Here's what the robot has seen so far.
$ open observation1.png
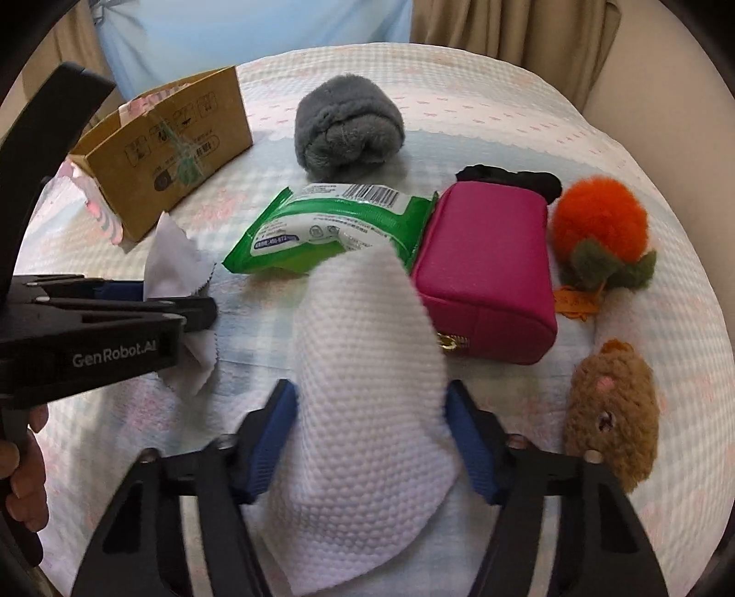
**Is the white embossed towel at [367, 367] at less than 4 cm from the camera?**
nope

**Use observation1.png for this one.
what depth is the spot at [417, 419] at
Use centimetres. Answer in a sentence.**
I'd say 9.4 cm.

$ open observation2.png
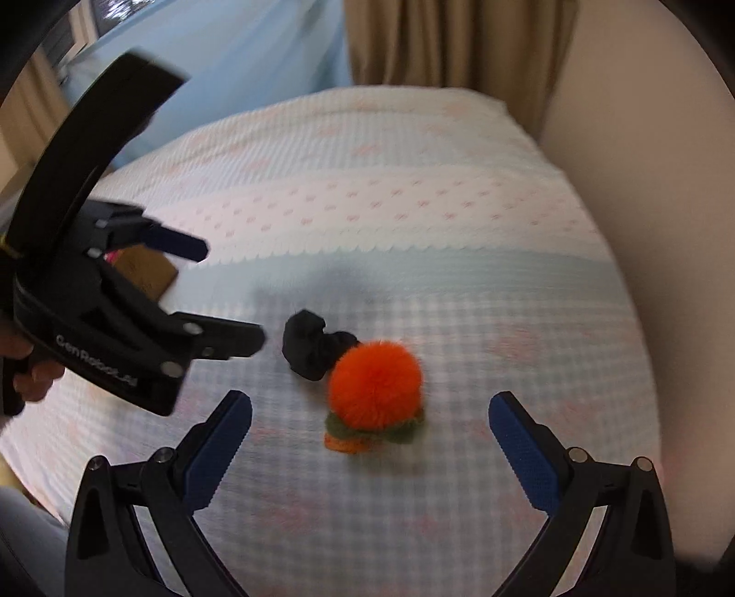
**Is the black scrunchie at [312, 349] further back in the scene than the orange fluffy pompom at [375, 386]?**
yep

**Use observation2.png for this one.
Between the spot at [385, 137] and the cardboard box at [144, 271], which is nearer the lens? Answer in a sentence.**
The nearer one is the cardboard box at [144, 271].

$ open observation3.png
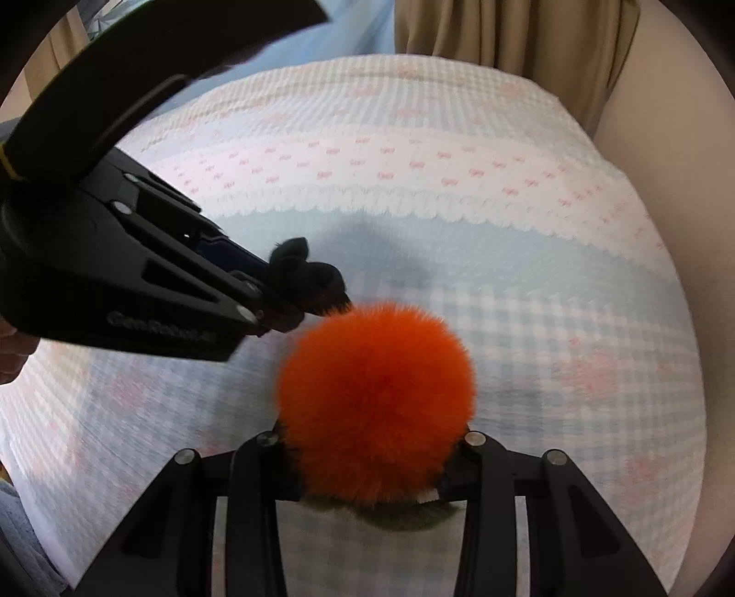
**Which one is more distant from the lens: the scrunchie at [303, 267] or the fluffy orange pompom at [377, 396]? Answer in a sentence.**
The scrunchie is more distant.

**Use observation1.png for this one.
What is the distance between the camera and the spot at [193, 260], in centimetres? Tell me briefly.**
Depth: 14.5 cm.

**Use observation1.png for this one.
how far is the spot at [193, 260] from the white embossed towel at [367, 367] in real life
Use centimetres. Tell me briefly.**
Somewhere around 12.8 cm.

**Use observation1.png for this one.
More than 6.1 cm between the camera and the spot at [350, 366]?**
yep

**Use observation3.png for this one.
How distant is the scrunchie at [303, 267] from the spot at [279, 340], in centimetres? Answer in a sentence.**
It's about 7.4 cm.

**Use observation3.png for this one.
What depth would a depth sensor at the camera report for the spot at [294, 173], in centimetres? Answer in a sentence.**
The depth is 26.2 cm.

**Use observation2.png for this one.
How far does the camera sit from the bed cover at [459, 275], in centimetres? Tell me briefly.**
Around 27.9 cm.

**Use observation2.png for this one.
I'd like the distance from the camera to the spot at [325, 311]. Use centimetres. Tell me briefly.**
Estimated at 27.4 cm.

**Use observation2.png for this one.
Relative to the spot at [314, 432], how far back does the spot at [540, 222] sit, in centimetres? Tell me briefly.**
By about 9.0 cm.

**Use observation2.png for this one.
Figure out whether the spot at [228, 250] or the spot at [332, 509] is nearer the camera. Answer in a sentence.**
That's the spot at [332, 509].

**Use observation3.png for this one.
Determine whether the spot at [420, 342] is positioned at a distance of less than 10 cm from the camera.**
yep

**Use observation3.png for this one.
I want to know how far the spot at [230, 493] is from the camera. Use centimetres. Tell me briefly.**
5.3 cm from the camera.

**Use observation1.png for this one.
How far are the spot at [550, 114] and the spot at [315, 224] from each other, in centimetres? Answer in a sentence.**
The distance is about 50.1 cm.

